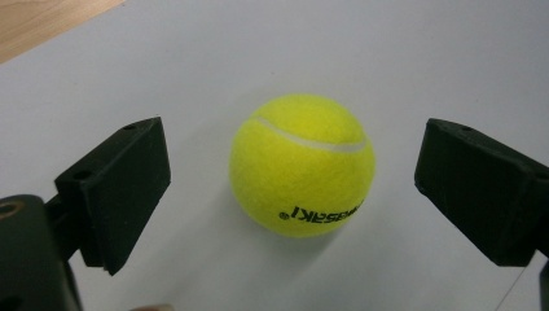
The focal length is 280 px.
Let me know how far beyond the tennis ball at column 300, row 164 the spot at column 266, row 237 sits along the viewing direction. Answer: roughly 1.9in
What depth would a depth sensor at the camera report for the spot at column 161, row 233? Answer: roughly 5.9in
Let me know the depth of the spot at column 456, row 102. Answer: roughly 7.7in
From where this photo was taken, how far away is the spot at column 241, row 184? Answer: roughly 4.5in
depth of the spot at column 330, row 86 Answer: roughly 7.4in
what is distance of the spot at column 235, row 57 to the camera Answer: roughly 7.4in
